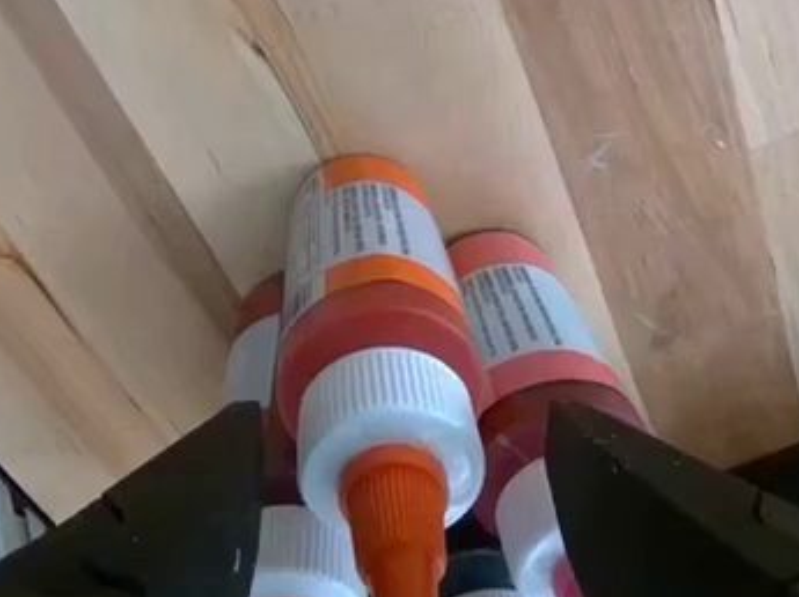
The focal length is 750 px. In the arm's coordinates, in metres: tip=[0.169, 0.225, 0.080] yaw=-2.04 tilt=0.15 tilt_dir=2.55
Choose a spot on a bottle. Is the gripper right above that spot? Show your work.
Bottle: pixel (383, 380)
Where the gripper would land: (420, 428)
Offset right in the picture: about -0.006 m
Offset up in the picture: about 0.009 m
Picture right, in the arm's axes = (cos(yaw), sin(yaw)) = (cos(-2.04), sin(-2.04)) = (-0.452, -0.892)
Picture up, in the arm's axes = (-sin(yaw), cos(yaw)) = (0.892, -0.452)
Move = offset right * picture right + offset up * picture up = -0.006 * (-0.452, -0.892) + 0.009 * (0.892, -0.452) = (0.011, 0.001) m
Target = tip + move = (0.169, 0.225) + (0.011, 0.001) = (0.180, 0.226) m
Distance to move = sqrt(0.011^2 + 0.001^2) = 0.011 m
Lined up (within 0.02 m)? 0.011 < 0.02, so yes
